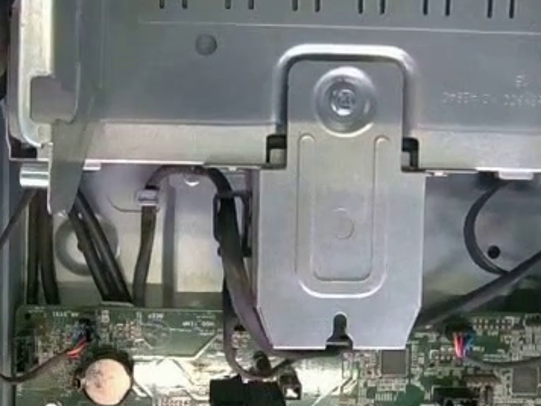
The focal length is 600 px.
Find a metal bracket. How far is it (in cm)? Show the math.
Location: (341, 212)
Edge pixels: (340, 63), (340, 327)
Size in pixels = 327 - 63 = 264 px
Real size ≈ 7.8 cm
Distance = focal length · real size / size in pixels = 600 · 7.8 / 264 = 17.7 cm
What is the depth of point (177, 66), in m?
0.174
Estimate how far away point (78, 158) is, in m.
0.139
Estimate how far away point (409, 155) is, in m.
0.182
